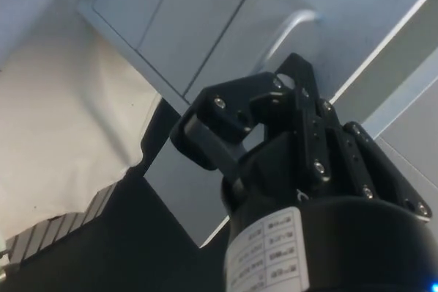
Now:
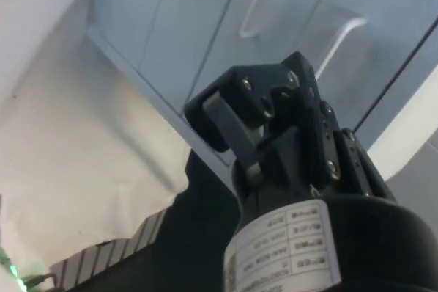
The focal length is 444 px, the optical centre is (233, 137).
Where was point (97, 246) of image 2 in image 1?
[48, 220]
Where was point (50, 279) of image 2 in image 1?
[6, 255]
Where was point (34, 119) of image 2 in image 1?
[12, 94]
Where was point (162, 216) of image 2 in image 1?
[112, 190]
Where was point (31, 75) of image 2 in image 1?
[18, 49]
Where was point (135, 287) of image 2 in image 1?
[83, 260]
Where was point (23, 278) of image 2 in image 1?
out of view
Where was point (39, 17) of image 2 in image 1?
out of view
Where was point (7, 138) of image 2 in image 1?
out of view
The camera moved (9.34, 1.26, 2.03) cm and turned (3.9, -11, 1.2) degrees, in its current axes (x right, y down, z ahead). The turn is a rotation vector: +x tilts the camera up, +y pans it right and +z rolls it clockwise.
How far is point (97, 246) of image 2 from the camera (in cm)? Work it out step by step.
Match in image 1: (48, 220)
Lens distortion: small
Corrected for the turn = (48, 220) rotated by (-3.9, 11, -1.2) degrees = (142, 249)
Parallax in x = 142 − 97 = 45 px
Pixels from centre = 142 − 233 = -91 px
Depth = (focal length × move right − pixels from centre × move ahead) ÷ parallax = (444 × 9.34 − (-91) × 2.03) ÷ 45 = (4146.96 − (-184.73)) ÷ 45 = 4331.69 ÷ 45 = 96.3 cm
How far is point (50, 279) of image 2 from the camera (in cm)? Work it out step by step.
Match in image 1: (6, 255)
Lens distortion: small
Corrected for the turn = (6, 255) rotated by (-3.9, 11, -1.2) degrees = (104, 282)
Parallax in x = 104 − 50 = 54 px
Pixels from centre = 104 − 233 = -129 px
Depth = (focal length × move right − pixels from centre × move ahead) ÷ parallax = (444 × 9.34 − (-129) × 2.03) ÷ 54 = (4146.96 − (-261.87)) ÷ 54 = 4408.83 ÷ 54 = 81.6 cm
